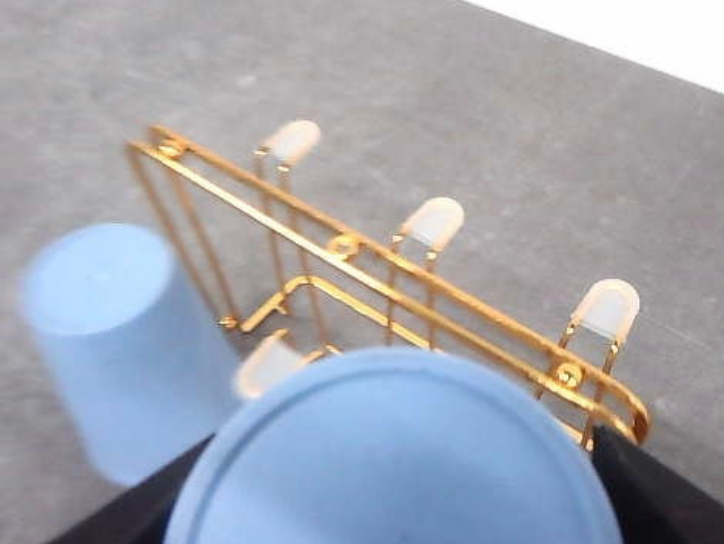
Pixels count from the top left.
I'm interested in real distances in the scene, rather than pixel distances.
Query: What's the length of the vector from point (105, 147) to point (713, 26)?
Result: 46.2 cm
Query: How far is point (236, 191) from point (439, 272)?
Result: 16.2 cm
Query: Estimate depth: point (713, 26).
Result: 50.4 cm
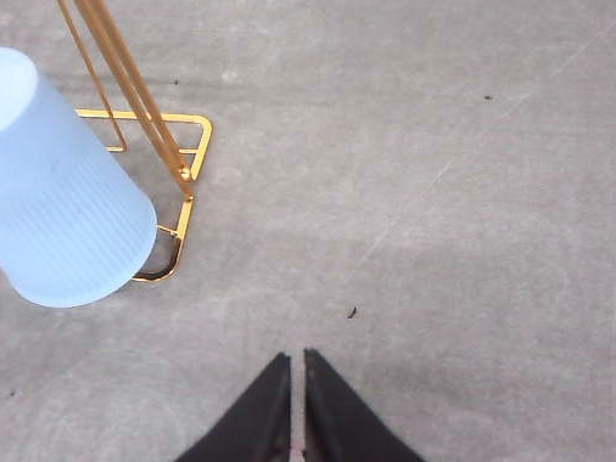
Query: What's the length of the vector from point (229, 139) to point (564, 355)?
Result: 24.6 cm
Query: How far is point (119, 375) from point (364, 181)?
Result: 18.7 cm
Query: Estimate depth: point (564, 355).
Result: 28.9 cm
